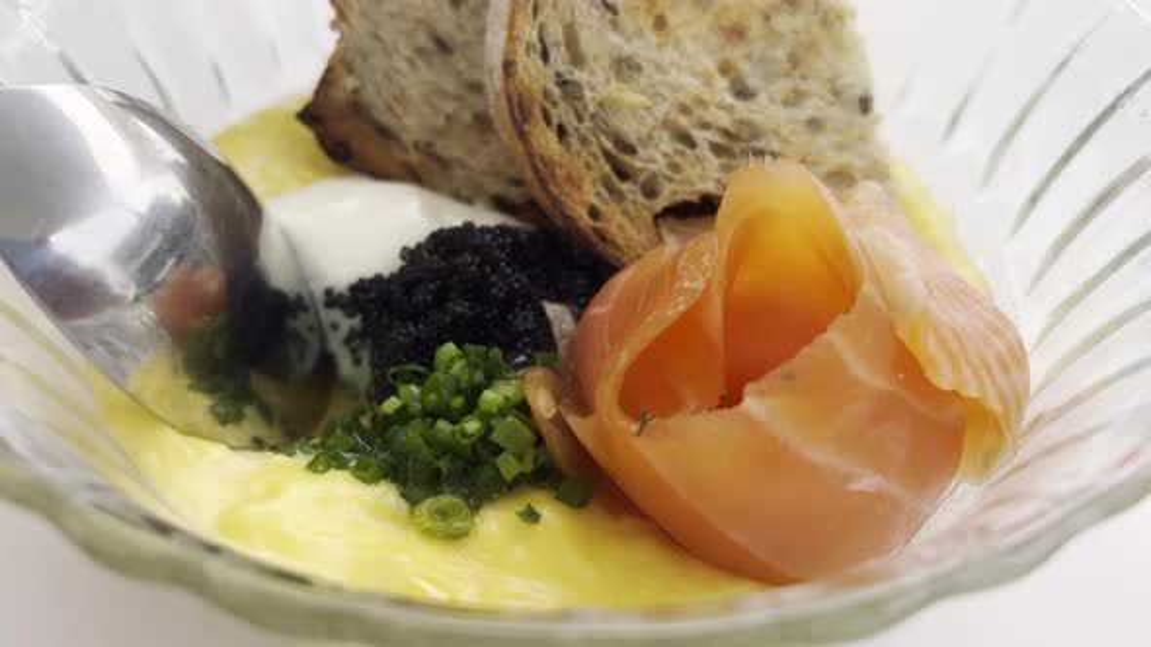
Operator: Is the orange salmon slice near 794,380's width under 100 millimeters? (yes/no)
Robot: yes
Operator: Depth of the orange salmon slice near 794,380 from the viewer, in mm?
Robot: 202 millimeters
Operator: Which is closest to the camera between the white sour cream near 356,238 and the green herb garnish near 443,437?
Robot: the green herb garnish
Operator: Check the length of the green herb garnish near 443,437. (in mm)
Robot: 37 millimeters
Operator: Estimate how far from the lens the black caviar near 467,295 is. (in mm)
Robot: 240 millimeters
